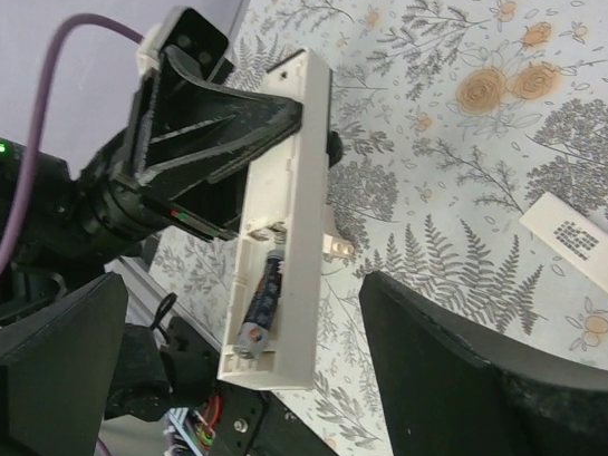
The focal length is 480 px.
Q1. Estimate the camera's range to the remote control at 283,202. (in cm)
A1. Roughly 18.9 cm.

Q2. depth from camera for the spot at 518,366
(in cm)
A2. The camera is 7.9 cm from the spot at 518,366.

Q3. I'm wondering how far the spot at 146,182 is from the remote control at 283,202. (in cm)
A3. It's about 7.4 cm.

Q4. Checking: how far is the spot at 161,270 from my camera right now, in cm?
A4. Somewhere near 67.7 cm.

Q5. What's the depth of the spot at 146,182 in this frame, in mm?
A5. Approximately 221 mm.

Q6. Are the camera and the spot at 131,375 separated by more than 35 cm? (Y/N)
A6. Y

